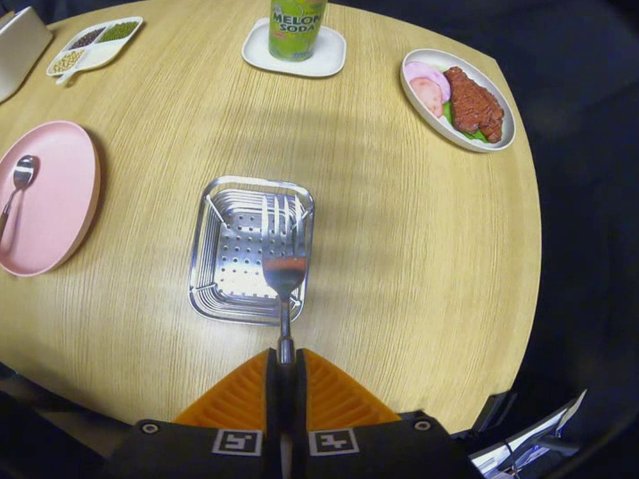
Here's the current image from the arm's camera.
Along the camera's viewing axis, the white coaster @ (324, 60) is 12 inches out.
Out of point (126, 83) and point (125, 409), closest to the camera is point (125, 409).
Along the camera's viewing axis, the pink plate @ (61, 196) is 9 inches out.
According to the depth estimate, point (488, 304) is 12 inches from the camera.
